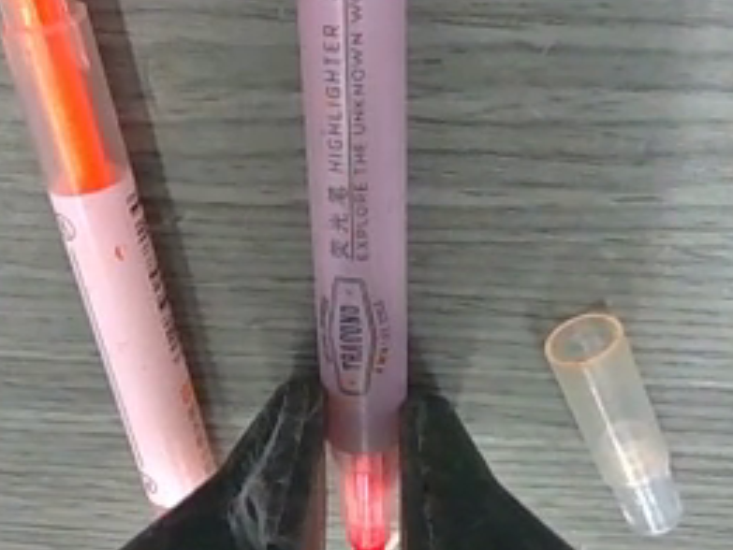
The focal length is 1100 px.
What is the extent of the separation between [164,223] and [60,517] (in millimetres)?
56

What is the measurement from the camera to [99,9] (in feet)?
0.40

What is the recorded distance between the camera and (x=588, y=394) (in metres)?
0.14

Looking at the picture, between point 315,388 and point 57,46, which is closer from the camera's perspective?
point 57,46

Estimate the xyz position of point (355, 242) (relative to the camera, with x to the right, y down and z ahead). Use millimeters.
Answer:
(-1, -4, 126)

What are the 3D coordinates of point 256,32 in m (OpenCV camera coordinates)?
(-0.012, -0.027, 0.123)

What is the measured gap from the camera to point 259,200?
0.440 feet

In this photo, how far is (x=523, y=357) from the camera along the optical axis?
0.14m

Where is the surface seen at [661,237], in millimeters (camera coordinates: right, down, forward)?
(36, -5, 134)

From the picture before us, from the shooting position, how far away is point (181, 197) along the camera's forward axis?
0.13 m

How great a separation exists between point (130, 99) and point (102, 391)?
4.4 centimetres

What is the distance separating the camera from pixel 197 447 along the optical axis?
14.7 centimetres

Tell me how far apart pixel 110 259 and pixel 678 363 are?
0.240ft

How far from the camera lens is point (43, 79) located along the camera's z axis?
11.8cm

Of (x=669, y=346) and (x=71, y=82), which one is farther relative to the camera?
(x=669, y=346)

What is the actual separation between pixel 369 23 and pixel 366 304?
34mm

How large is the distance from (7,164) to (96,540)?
0.06 m

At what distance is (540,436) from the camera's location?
0.15 metres

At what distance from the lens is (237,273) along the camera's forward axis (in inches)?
5.51

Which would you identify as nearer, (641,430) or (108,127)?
(108,127)

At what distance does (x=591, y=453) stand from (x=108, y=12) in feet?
0.28
